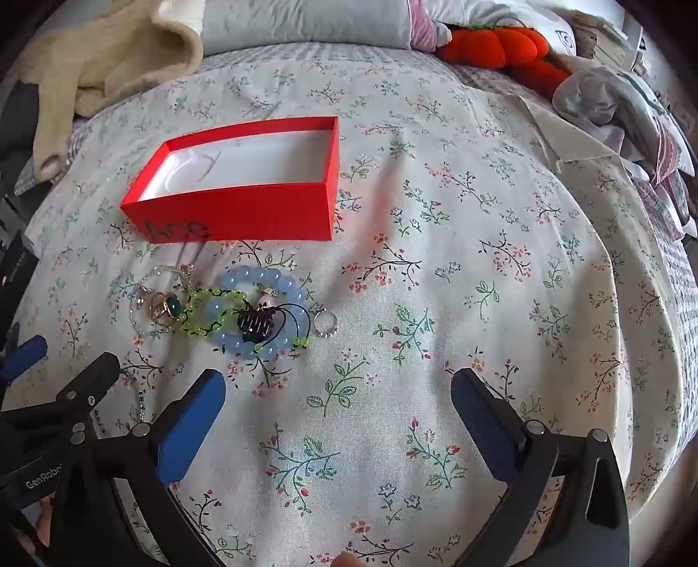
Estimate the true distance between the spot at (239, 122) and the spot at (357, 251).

~31.0 cm.

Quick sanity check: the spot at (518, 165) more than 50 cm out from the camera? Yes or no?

No.

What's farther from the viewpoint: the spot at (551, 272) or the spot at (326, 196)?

The spot at (551, 272).

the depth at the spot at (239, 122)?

~32.6 cm.

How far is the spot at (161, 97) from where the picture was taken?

~33.8 cm.

